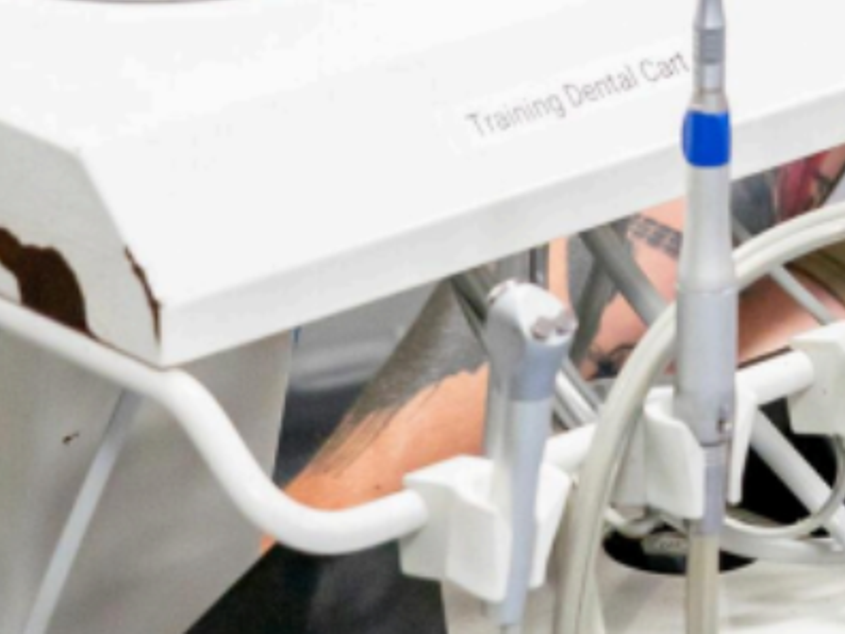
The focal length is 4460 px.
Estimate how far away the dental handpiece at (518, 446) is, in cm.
123.1
